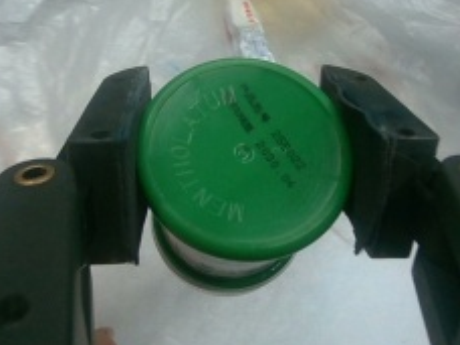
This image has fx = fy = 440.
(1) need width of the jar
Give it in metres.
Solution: 0.035 m
